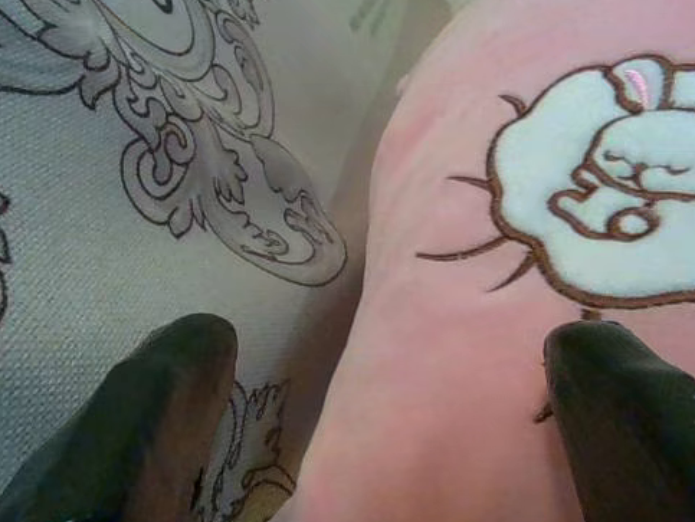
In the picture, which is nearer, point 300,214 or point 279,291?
point 279,291

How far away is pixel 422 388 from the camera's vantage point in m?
0.131

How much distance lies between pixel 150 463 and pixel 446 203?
0.388 feet

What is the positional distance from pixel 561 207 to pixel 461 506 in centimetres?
7.3

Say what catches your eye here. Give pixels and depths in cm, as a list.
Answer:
- patterned curtain (51, 122): 14.8 cm

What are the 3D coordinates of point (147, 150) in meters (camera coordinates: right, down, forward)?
(-0.061, -0.033, 0.178)

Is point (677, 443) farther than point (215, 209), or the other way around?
point (215, 209)

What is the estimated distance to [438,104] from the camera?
0.680 ft

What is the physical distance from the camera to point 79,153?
0.503ft

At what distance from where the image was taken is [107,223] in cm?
15.3

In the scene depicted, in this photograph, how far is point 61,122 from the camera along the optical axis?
15.1cm

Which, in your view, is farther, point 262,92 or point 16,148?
point 262,92

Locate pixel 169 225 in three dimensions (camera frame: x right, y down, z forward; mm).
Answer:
(-53, -10, 174)

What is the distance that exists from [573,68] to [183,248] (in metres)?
0.128

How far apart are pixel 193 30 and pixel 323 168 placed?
0.099m

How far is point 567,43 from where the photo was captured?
0.187m

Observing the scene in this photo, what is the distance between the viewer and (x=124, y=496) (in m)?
0.059

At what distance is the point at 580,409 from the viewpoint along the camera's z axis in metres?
0.089
